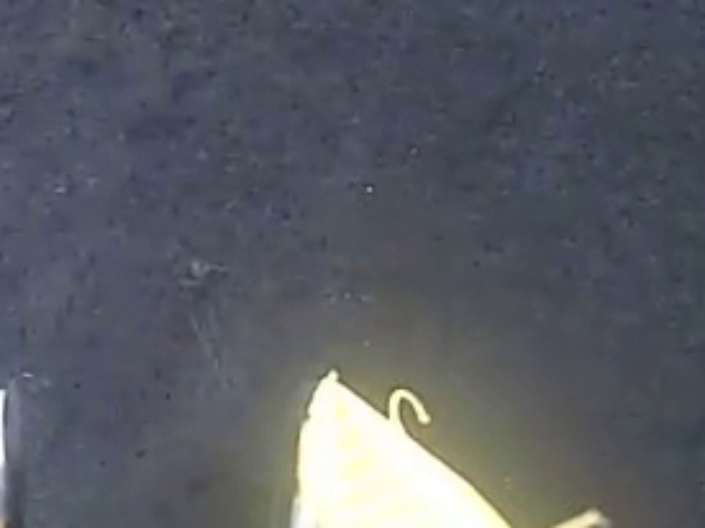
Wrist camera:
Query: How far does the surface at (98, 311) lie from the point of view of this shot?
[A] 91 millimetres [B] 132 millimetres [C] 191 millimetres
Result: [C]
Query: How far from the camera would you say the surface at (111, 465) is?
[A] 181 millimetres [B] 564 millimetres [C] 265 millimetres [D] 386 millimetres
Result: [A]
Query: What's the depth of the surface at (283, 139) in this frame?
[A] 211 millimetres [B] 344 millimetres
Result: [A]
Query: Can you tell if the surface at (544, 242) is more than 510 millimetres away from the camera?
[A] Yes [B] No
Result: [B]
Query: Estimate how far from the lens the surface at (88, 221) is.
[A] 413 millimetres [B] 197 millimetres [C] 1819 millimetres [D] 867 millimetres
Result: [B]
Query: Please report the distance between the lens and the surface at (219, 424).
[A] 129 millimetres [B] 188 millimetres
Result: [B]
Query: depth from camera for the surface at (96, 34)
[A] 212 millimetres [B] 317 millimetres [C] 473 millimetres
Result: [A]
